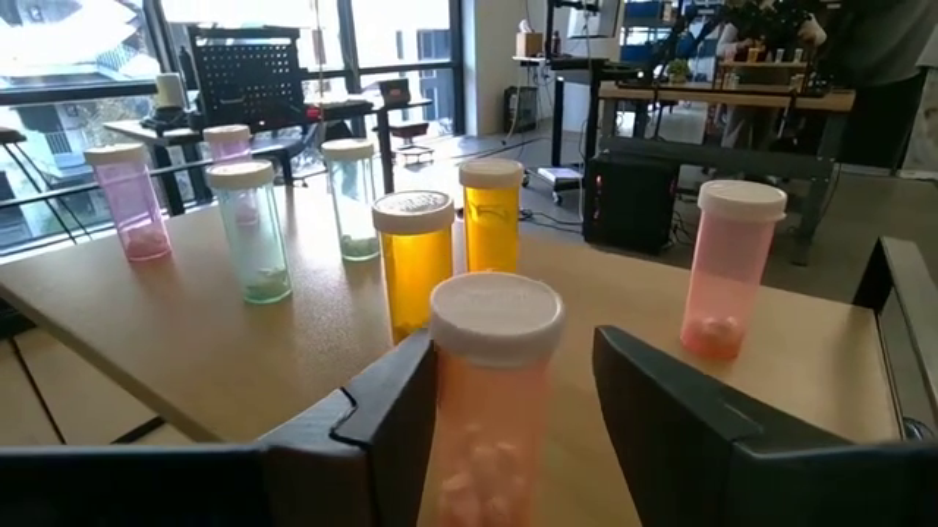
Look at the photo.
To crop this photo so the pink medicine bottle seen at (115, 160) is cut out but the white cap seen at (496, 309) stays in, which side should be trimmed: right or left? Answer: left
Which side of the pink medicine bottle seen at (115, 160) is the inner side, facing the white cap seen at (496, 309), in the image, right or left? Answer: right
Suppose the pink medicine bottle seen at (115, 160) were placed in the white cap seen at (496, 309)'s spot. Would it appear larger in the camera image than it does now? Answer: yes
